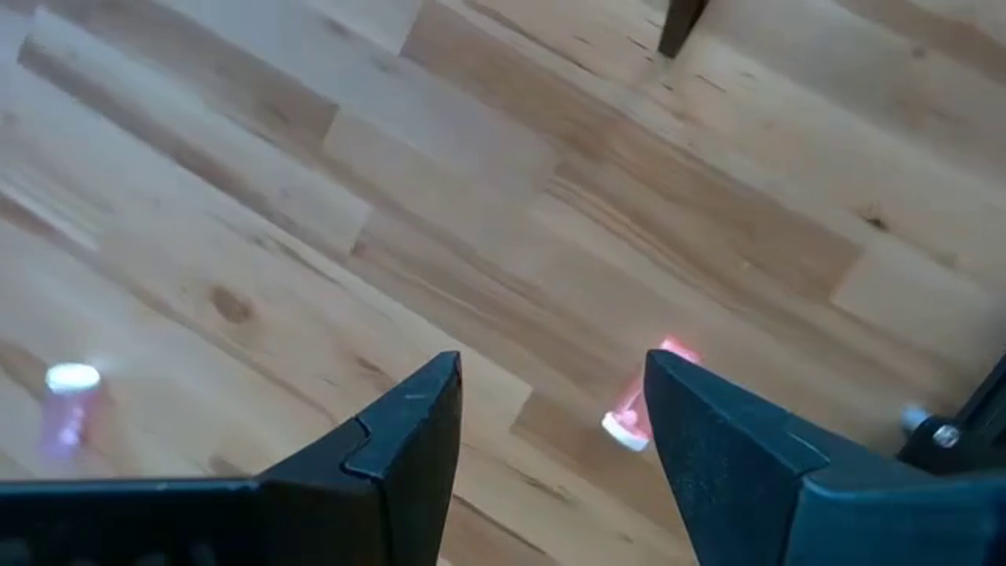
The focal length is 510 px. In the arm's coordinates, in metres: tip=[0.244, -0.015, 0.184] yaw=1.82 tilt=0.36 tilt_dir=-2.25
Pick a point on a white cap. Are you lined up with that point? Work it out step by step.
White cap: pixel (623, 434)
Going straight down, the gripper lands at: (605, 290)
Error right in the image ~ 0.013 m
Error up in the image ~ -0.083 m
Image right, in the arm's axes = (cos(yaw), sin(yaw)) = (cos(1.82), sin(1.82)) = (-0.247, 0.969)
Image up, in the arm's axes = (-sin(yaw), cos(yaw)) = (-0.969, -0.247)
Move = error right * image right + error up * image up = 0.013 * (-0.247, 0.969) + (-0.083) * (-0.969, -0.247) = (0.077, 0.033) m
New position = tip + move = (0.244, -0.015) + (0.077, 0.033) = (0.321, 0.018) m
Distance to move = sqrt(0.077**2 + 0.033**2) = 0.084 m
Lined up (within 0.02 m)? 0.084 >= 0.02, so no
